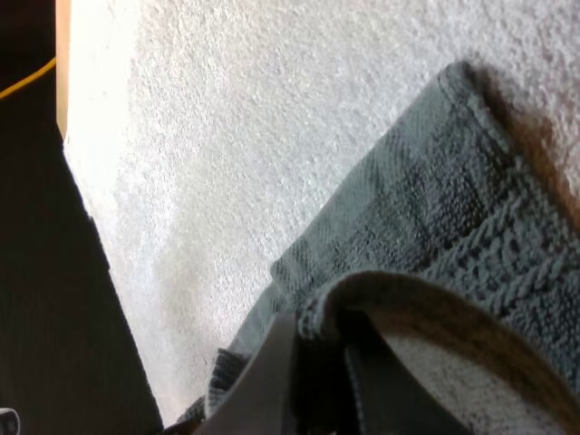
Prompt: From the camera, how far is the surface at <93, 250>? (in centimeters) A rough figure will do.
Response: It's roughly 74 cm from the lens.

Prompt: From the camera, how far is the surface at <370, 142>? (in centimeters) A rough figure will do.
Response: It's roughly 19 cm from the lens.

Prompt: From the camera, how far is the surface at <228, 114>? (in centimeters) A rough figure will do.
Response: It's roughly 28 cm from the lens.

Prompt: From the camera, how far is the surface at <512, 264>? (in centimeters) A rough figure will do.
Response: It's roughly 15 cm from the lens.

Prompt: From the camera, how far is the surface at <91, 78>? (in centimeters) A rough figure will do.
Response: It's roughly 52 cm from the lens.

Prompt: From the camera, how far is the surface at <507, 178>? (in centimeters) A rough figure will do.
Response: It's roughly 14 cm from the lens.

